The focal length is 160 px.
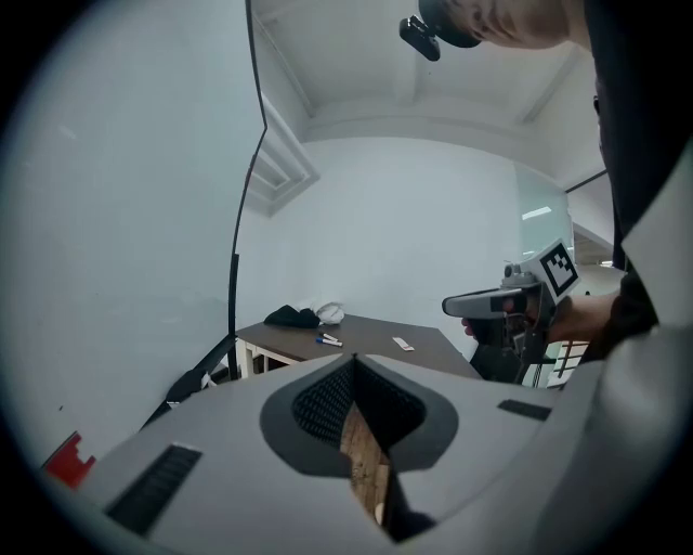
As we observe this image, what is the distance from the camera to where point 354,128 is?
144.0 centimetres

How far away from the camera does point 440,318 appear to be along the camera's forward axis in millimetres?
1241

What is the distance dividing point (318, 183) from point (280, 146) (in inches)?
20.59

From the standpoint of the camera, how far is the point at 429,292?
126.6cm

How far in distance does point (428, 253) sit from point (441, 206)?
0.438m

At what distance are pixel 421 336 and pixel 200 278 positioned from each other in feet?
3.926

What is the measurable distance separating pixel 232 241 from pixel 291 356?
0.524 m

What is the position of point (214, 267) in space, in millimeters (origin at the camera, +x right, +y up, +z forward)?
(-414, 28, 423)

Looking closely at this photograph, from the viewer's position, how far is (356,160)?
141.7 centimetres

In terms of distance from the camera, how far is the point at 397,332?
108.0 cm

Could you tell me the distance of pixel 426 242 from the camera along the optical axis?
1276mm

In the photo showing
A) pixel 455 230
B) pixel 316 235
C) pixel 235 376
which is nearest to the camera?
pixel 235 376

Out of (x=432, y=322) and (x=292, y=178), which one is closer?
(x=432, y=322)

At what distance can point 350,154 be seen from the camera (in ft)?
4.704

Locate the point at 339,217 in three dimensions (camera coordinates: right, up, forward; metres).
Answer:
(-0.086, 0.540, 1.444)

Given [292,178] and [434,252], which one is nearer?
[434,252]

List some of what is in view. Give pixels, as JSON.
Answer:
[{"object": "eraser", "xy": [68, 461]}]

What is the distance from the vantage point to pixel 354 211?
1413 millimetres
